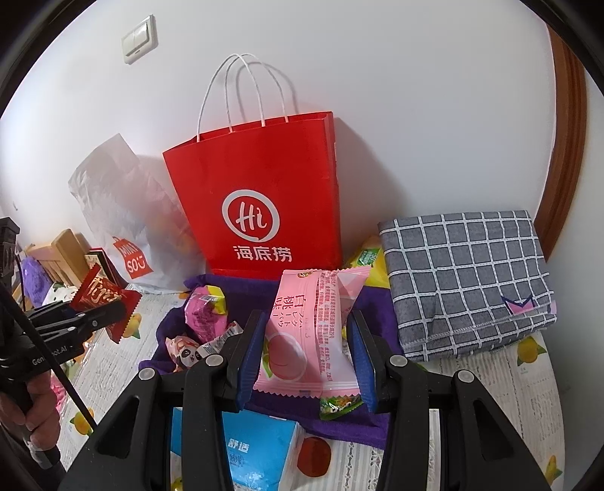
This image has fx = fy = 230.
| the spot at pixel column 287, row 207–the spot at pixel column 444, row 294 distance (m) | 0.254 |
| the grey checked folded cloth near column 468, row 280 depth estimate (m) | 0.302 |
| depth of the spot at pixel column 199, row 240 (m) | 0.353 |
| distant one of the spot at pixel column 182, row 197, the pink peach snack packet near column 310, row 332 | spot at pixel column 182, row 197 |
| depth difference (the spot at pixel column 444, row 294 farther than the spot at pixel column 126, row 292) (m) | 0.127 |
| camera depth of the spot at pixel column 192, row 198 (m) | 0.298 |
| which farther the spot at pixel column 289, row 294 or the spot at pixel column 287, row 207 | spot at pixel column 287, row 207 |
